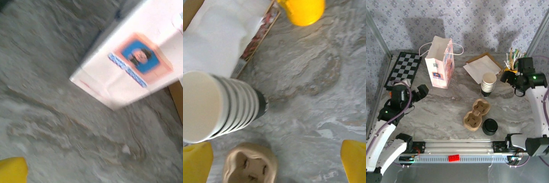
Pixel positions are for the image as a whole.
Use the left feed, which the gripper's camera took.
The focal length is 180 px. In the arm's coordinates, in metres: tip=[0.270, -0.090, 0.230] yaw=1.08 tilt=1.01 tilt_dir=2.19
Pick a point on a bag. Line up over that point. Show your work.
Bag: pixel (155, 46)
Going straight down, the gripper lands at: (29, 174)
Offset right in the picture ≈ 0.097 m
Offset up in the picture ≈ 0.158 m
Picture right, in the arm's axes = (cos(yaw), sin(yaw)) = (cos(1.08), sin(1.08)) = (0.471, 0.882)
Picture up, in the arm's axes = (-sin(yaw), cos(yaw)) = (-0.882, 0.471)
Move = offset right × picture right + offset up × picture up = 0.097 × (0.471, 0.882) + 0.158 × (-0.882, 0.471) = (-0.094, 0.160) m
Goal = tip + move = (0.270, -0.090) + (-0.094, 0.160) = (0.176, 0.070) m
Distance to move = √((-0.094)² + 0.160²) = 0.186 m
Lined up already (within 0.02 m)? 0.186 ≥ 0.02, so no
